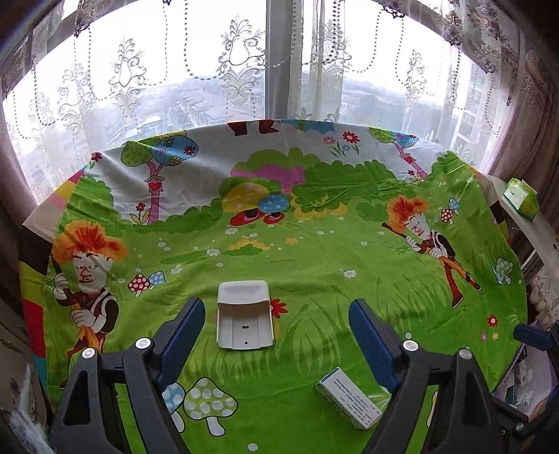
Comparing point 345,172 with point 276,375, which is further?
point 345,172

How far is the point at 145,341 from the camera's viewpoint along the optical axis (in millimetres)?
69

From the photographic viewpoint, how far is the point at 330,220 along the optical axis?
0.38 meters

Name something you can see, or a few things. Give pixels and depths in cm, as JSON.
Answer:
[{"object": "small white carton", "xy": [348, 398], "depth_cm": 15.5}, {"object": "white plastic holder", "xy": [244, 316], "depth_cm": 24.5}, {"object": "green cartoon cloth", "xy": [314, 258], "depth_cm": 31.9}]

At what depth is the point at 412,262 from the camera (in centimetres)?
31.5

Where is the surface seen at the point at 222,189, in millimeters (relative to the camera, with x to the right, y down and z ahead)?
(-98, -96, 380)

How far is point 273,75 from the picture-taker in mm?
377

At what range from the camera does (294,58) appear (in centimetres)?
34.5

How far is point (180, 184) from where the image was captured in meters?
0.37

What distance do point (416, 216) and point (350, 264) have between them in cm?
21.9

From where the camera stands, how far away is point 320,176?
0.42 metres

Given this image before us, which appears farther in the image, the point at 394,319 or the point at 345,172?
the point at 345,172

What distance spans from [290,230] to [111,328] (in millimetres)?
322

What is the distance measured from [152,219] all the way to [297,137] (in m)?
0.34

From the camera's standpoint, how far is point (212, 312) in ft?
0.83

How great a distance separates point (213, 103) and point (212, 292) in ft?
1.27

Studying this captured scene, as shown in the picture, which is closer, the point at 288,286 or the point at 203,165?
the point at 288,286

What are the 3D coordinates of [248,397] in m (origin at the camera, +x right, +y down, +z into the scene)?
(-0.029, 0.163, 0.181)
